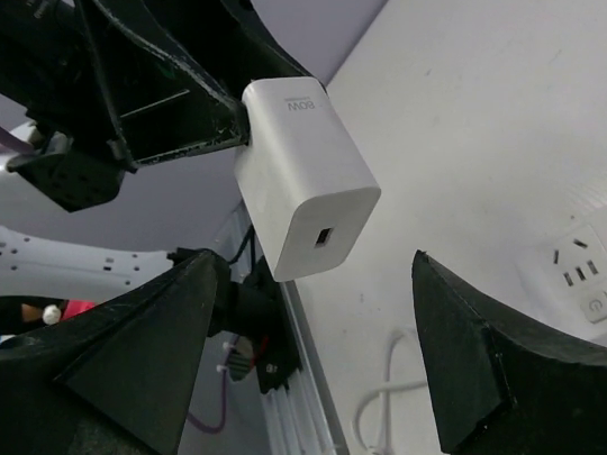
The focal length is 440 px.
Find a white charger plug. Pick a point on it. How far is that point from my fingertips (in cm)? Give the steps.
Where the fingertips would meet: at (312, 262), depth ≈ 14.9 cm
White charger plug: at (310, 190), depth ≈ 13.4 cm
Ahead = object depth − fingertip depth = 13.4 − 14.9 = -1.5 cm
Right of the fingertips ≈ 0.0 cm
Down from the fingertips ≈ -2.4 cm
Straight-line distance = √(ahead² + right² + down²) = √((-1.5)² + 0.0² + (-2.4)²) = 2.8 cm
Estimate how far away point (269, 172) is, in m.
0.15
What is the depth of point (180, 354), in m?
0.11
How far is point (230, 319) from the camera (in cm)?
53.1
